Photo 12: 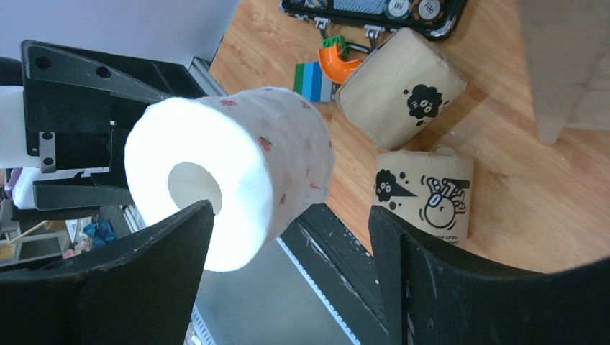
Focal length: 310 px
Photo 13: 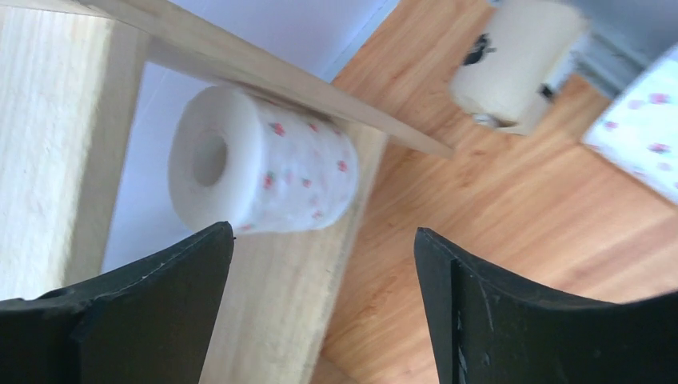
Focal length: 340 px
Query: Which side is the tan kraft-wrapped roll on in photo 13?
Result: right
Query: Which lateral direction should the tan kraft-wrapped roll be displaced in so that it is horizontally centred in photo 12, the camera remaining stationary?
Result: left
